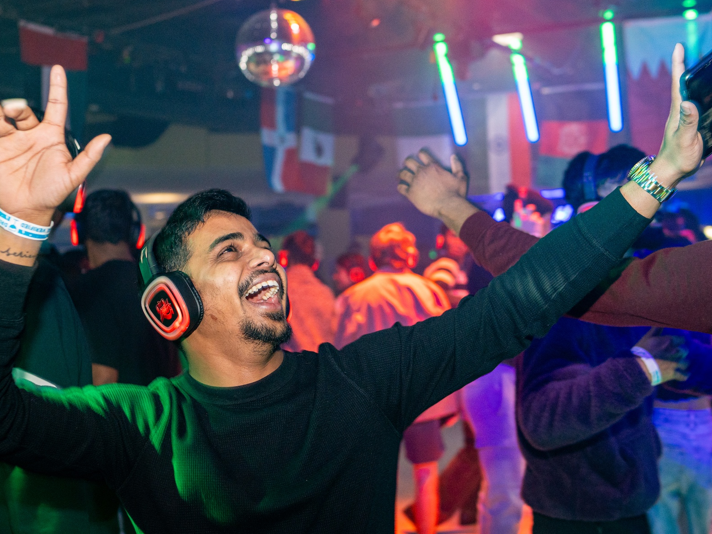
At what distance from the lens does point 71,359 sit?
6.68 feet

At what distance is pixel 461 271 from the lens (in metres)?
6.67

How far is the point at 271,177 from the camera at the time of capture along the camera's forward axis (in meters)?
8.47

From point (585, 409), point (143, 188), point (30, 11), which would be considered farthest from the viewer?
point (143, 188)

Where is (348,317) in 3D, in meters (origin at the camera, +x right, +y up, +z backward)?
(-0.05, -0.32, -4.46)

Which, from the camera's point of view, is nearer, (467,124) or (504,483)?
(504,483)

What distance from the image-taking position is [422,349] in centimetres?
153

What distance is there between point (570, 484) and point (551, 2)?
568 cm

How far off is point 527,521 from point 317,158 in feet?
18.3

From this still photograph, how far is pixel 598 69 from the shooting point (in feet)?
35.0

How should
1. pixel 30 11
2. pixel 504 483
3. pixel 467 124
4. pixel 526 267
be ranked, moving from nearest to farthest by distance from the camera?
pixel 526 267 → pixel 504 483 → pixel 30 11 → pixel 467 124

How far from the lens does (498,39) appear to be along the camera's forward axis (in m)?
8.33

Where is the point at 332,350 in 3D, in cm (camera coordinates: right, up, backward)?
(-6, -19, -162)

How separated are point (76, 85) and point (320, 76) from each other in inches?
171

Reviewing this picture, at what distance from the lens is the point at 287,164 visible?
28.4 ft

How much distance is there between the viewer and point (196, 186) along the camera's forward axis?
1148 centimetres

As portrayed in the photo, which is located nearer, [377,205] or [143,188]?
[143,188]

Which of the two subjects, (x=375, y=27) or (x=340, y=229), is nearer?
(x=375, y=27)

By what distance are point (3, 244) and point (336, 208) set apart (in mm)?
13209

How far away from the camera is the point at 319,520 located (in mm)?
1427

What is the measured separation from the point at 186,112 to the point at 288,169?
1.41m

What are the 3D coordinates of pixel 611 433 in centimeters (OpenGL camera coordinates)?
(78, -51, -217)

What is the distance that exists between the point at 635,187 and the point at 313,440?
2.67 feet
